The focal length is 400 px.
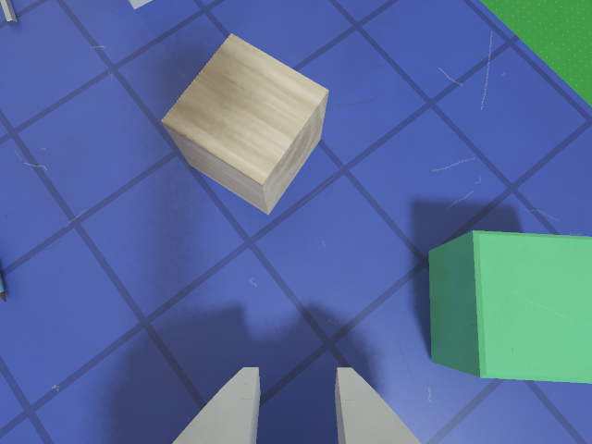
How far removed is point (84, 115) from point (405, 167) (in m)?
0.15

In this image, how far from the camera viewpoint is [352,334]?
0.16 m

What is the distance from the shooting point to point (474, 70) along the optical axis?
0.628ft

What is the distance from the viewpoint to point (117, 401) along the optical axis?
6.13 inches

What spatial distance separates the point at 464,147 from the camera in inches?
7.18

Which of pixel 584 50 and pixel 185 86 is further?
pixel 584 50

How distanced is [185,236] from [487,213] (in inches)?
5.17

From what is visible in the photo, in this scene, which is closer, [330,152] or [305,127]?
[305,127]

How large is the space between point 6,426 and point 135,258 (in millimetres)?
78

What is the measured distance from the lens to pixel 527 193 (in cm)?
17.8

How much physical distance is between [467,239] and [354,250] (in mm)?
50

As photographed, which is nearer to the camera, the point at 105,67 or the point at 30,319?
the point at 30,319

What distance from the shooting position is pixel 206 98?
0.458ft

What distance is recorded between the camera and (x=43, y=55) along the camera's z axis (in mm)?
190

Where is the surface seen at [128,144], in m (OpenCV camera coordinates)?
(-0.075, -0.035, 0.180)

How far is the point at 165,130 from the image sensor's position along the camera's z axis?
0.18 m

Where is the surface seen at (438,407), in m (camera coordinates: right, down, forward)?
(0.056, 0.073, 0.157)

